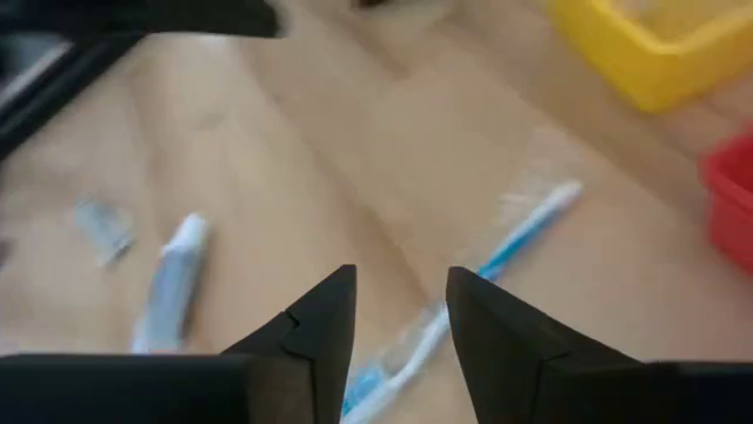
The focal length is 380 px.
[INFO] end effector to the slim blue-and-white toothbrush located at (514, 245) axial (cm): 6.7
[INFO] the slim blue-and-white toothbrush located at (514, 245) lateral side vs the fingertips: right
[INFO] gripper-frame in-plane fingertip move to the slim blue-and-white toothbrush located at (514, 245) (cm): right: 5.6, then down: 2.1
